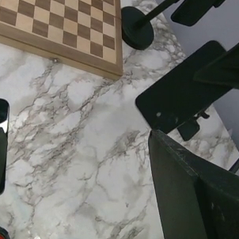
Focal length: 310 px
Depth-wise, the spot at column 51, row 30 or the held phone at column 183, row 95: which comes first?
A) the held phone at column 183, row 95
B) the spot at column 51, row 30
A)
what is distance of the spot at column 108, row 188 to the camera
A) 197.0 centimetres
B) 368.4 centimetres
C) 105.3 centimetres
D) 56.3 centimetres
D)
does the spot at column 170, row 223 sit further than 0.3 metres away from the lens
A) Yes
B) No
B)
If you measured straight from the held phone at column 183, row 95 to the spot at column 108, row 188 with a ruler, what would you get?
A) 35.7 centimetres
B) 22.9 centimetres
B)
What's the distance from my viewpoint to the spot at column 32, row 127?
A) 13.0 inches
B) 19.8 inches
B)
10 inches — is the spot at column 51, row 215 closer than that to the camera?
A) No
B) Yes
A)
